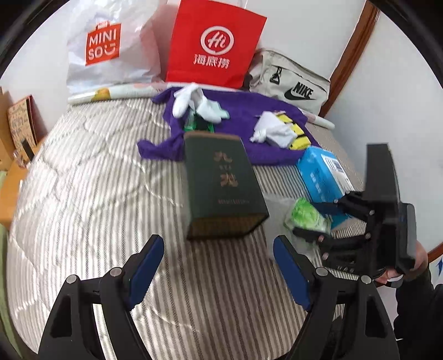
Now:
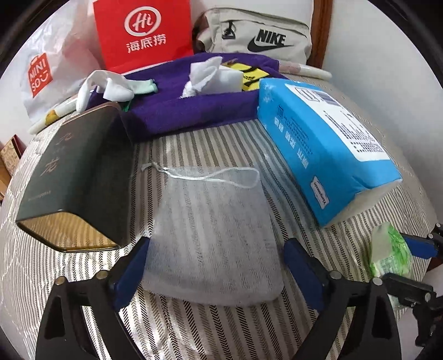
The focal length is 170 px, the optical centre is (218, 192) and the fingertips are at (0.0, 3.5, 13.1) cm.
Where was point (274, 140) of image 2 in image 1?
[306, 183]
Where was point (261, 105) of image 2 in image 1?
[303, 160]
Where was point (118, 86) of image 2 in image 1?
[210, 107]
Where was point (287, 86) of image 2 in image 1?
[322, 157]
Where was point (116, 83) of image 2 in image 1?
[208, 104]
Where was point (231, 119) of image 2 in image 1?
[283, 163]
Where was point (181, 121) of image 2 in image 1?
[264, 161]
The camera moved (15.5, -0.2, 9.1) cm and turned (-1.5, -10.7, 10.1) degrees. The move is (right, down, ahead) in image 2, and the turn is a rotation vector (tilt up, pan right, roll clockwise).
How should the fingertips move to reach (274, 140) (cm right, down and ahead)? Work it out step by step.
Same point in image 1: (306, 183)
Lens distortion: too large to triangulate
Depth by eye ≈ 16.7 cm
Right of the camera ≈ 5.9 cm
Down from the camera ≈ -5.4 cm
From the fingertips = (right, down, depth) - fingertips = (5.9, -5.4, 16.7) - (0.0, 3.5, 13.1) = (5.9, -8.9, 3.6) cm
Would the fingertips close on that exact spot? no
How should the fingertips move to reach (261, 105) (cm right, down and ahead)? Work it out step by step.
Same point in image 1: (303, 160)
Lens distortion: too large to triangulate
Depth by eye ≈ 17.2 cm
Right of the camera ≈ 4.9 cm
Down from the camera ≈ -10.0 cm
From the fingertips = (right, down, depth) - fingertips = (4.9, -10.0, 17.2) - (0.0, 3.5, 13.1) = (4.9, -13.5, 4.1) cm
Would the fingertips close on that exact spot? no
